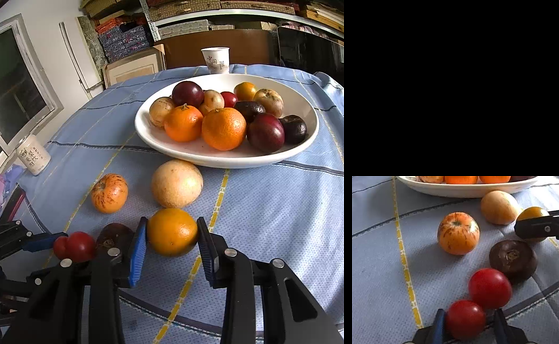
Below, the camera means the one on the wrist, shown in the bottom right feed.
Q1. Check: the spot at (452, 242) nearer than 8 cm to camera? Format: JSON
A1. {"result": false}

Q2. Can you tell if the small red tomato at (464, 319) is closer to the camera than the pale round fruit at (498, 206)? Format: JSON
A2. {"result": true}

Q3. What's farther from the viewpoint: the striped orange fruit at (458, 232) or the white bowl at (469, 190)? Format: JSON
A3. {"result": "white bowl"}

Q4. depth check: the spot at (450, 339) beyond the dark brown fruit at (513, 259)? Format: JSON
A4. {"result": false}

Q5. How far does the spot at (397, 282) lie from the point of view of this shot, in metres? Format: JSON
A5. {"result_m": 0.154}

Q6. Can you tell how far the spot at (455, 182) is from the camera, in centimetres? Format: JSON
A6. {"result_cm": 21.9}

